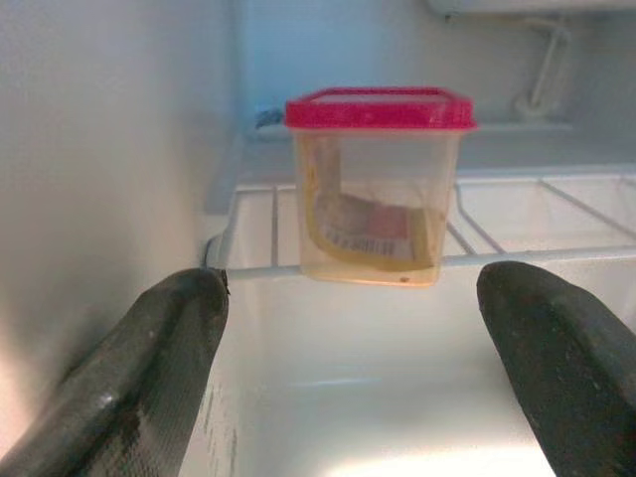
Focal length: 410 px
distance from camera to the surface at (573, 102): 37 centimetres
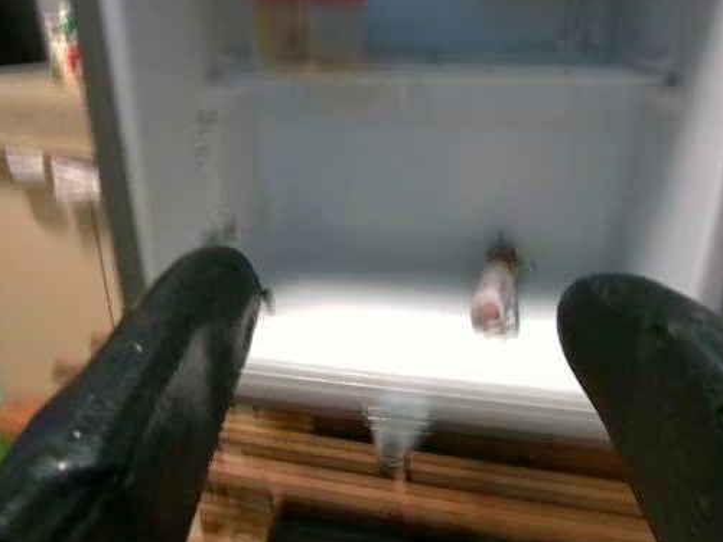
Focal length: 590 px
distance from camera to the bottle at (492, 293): 45 centimetres
